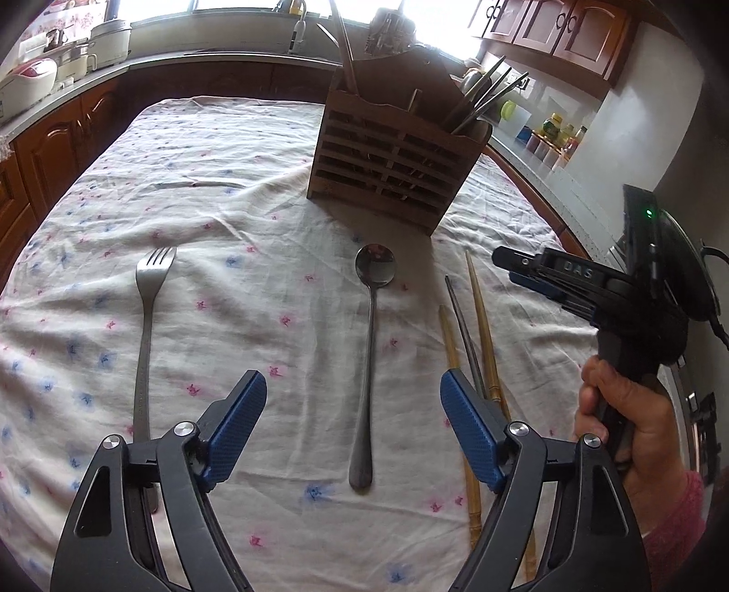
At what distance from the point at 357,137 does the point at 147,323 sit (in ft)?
0.74

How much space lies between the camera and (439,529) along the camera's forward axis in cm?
12.1

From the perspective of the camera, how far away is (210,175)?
10.11 inches

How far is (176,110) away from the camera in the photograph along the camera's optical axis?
35.5cm

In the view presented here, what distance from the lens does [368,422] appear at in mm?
157

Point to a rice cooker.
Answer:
[27, 82]

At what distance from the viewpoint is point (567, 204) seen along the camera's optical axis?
49.7cm

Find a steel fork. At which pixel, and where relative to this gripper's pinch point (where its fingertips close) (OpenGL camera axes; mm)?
(148,318), offset (-132, 22, -20)

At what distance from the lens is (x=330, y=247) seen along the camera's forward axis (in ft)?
0.78

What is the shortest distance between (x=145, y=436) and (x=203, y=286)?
0.356 ft

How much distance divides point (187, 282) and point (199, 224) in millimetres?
63

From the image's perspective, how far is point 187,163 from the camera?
0.26 metres

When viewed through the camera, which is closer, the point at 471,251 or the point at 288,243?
the point at 288,243

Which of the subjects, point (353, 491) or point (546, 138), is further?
point (546, 138)

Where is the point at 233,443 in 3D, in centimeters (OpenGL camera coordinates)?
(-3.9, -4.8, -7.8)

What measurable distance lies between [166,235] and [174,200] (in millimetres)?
51

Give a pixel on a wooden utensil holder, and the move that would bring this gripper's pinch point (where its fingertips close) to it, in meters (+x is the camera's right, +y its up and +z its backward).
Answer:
[391,150], offset (0.037, 0.170, -0.099)

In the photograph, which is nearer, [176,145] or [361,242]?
[361,242]

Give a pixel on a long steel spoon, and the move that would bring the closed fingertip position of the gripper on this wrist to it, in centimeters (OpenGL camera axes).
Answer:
(370,345), offset (1.4, 0.3, -5.9)

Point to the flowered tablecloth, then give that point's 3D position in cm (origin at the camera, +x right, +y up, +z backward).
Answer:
(250, 205), at (-9.3, 8.7, -24.0)

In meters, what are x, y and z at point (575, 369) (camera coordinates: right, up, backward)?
(0.254, -0.079, -0.235)

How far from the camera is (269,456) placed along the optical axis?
129 mm
